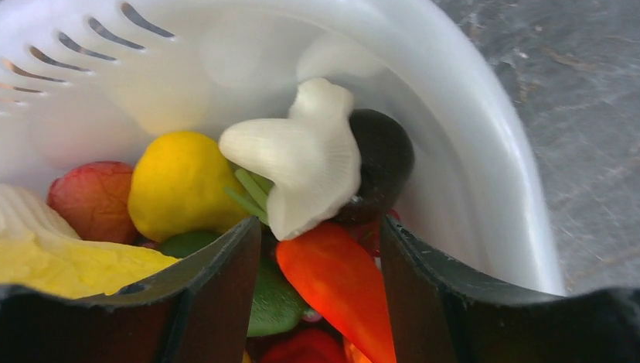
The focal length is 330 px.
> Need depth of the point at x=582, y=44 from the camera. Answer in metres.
0.184
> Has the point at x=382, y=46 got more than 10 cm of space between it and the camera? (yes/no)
no
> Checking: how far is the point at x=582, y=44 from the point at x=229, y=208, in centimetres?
22.3
